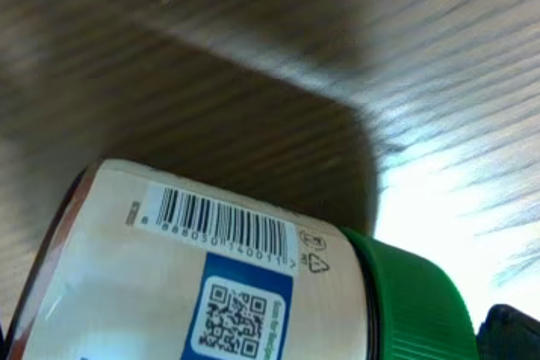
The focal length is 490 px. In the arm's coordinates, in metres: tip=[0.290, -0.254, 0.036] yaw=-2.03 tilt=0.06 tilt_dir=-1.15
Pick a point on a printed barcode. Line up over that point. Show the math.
Printed barcode: pixel (253, 238)
Spot straight below the gripper: (231, 331)
Error right in the picture ≈ 0.004 m
Error up in the picture ≈ 0.019 m
Picture right, in the arm's axes = (cos(yaw), sin(yaw)) = (cos(-2.03), sin(-2.03)) = (-0.443, -0.896)
Picture up, in the arm's axes = (-sin(yaw), cos(yaw)) = (0.896, -0.443)
Move = error right * picture right + error up * picture up = 0.004 * (-0.443, -0.896) + 0.019 * (0.896, -0.443) = (0.015, -0.012) m
Target = tip + move = (0.290, -0.254) + (0.015, -0.012) = (0.305, -0.266) m
Distance to move = sqrt(0.015^2 + (-0.012)^2) = 0.019 m
Already lined up (within 0.02 m)? 0.019 < 0.02, so yes
